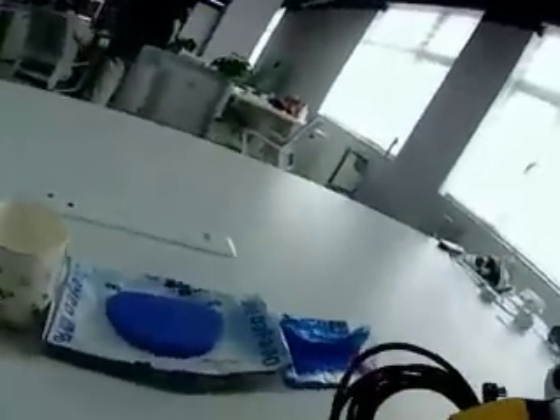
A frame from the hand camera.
(1) How far is the paper cup seen at (23,259) from where the picture was taken, in millimetres?
Solution: 202 mm
(2) what is distance between the thin white strip seen at (146,227) and the point at (366,0)
Give it in millimetres.
Solution: 5207 mm
(3) Estimate the true distance between the paper cup seen at (23,259) and the small blue packet seen at (320,347). Give it in millimetres.
Solution: 298 mm
(4) I want to know how far the point at (497,46) is from the point at (172,311). Give it in millimetres.
Solution: 3303 mm
(5) Give me the depth of the point at (499,348). Give it in millimetres.
Solution: 714 mm
(6) Next, the distance between the large blue packet seen at (164,325) and the point at (20,355). Give it in millimetres.
Solution: 130 mm
(7) distance the point at (160,67) and the point at (499,348)
Give it in millimetres.
Solution: 1597 mm
